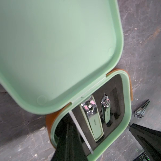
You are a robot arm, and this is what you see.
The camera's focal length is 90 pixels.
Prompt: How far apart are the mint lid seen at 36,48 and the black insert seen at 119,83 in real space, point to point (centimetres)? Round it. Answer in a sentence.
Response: The real-world distance between the mint lid seen at 36,48 and the black insert seen at 119,83 is approximately 11 cm.

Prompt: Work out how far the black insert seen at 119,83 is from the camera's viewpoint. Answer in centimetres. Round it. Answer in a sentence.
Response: The z-distance from the camera to the black insert seen at 119,83 is 13 cm.

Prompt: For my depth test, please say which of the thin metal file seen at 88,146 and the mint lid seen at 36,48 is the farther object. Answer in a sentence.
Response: Comparing the mint lid seen at 36,48 and the thin metal file seen at 88,146, the more distant object is the thin metal file.

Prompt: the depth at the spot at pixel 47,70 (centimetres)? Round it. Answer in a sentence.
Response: Seen from the camera, the spot at pixel 47,70 lies at a depth of 7 cm.

